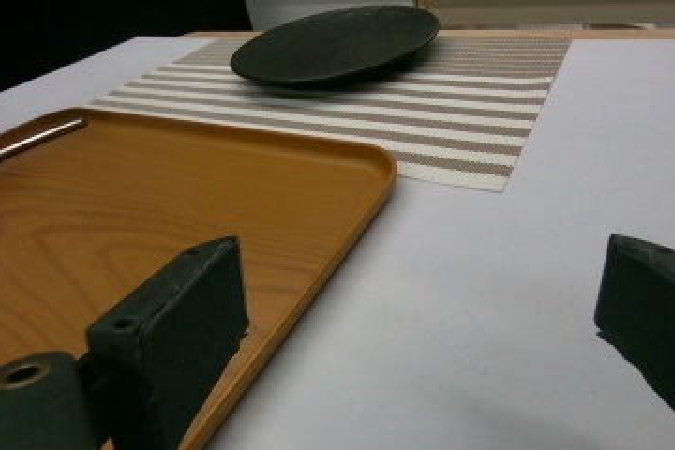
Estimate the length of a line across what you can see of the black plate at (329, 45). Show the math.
True size ≈ 20.2 cm
Edges: (233, 70), (437, 19)
Size in pixels = √((437 - 233)² + (70 - 19)²) = 210 px
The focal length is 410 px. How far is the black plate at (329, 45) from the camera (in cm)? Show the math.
Distance from the camera = focal length × true size / size in pixels = 410 × 20.2 / 210 = 39.4 cm
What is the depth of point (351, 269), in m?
0.194
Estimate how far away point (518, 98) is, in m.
0.300
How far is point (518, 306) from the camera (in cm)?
16.5
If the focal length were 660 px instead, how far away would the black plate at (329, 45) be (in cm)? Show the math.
Distance from the camera = focal length × true size / size in pixels = 660 × 20.2 / 210 = 63.5 cm
